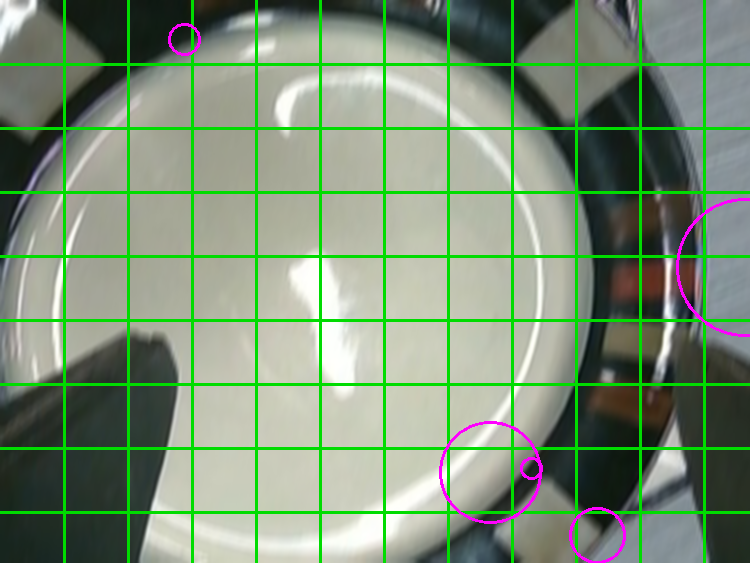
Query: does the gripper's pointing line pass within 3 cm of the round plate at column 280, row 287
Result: no
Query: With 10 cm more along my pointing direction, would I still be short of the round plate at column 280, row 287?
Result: no
